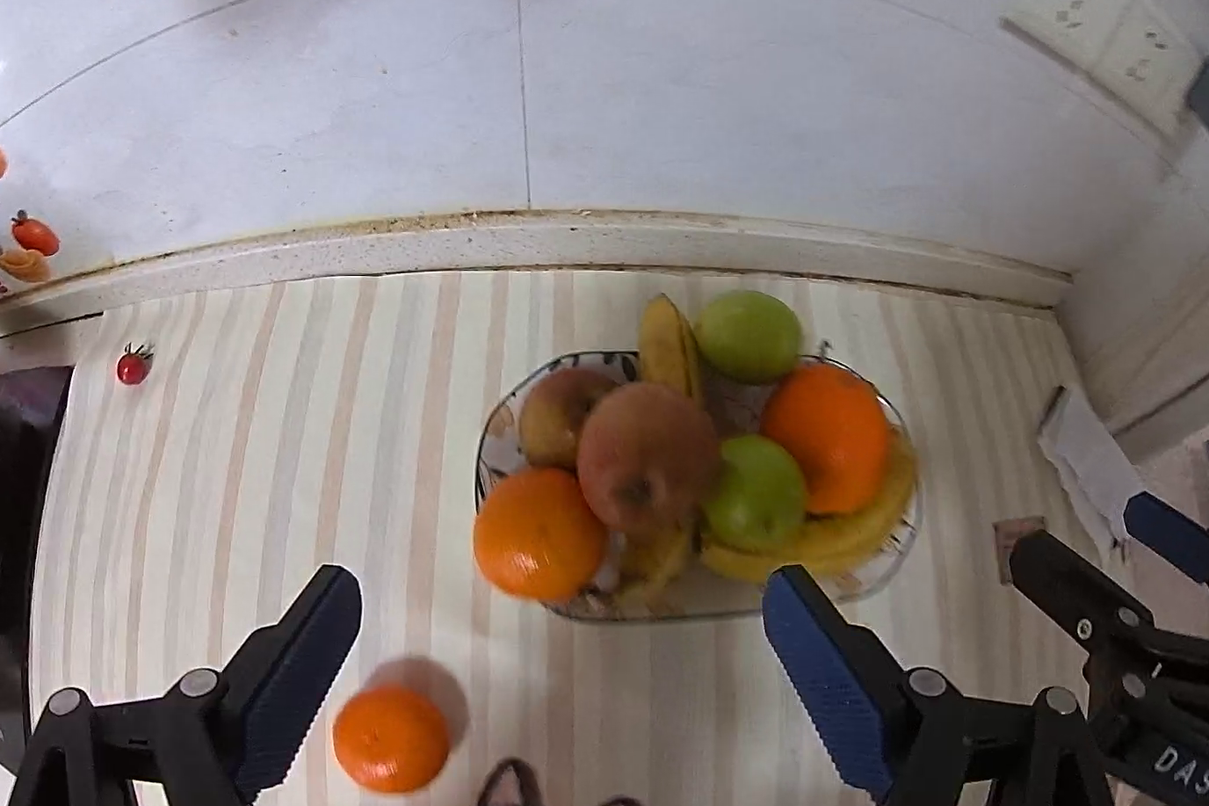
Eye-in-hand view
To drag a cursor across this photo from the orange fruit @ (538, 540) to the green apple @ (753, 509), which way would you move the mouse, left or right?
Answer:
right
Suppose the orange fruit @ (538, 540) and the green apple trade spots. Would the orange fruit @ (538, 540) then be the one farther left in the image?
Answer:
no
